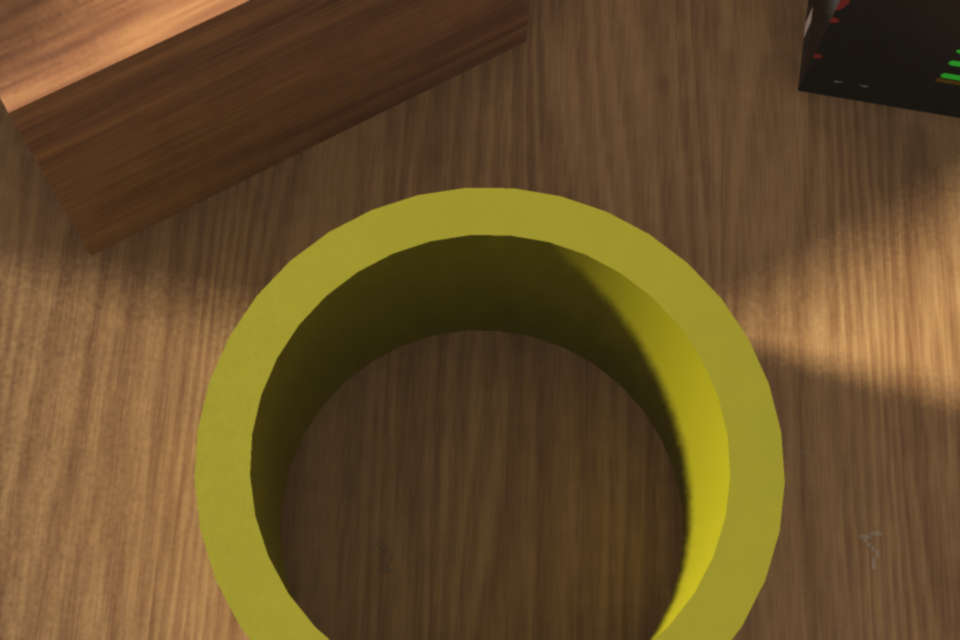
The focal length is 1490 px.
Report the depth value at the spot at (689, 511).
a) 274 millimeters b) 766 millimeters c) 386 millimeters d) 544 millimeters
Answer: a) 274 millimeters
Report the depth value at the spot at (294, 346).
a) 142 millimeters b) 430 millimeters c) 247 millimeters
Answer: c) 247 millimeters
Report the depth value at the spot at (645, 396).
a) 283 millimeters b) 560 millimeters c) 1110 millimeters d) 143 millimeters
Answer: a) 283 millimeters
Report the depth value at the spot at (329, 377).
a) 132 millimeters b) 278 millimeters
Answer: b) 278 millimeters
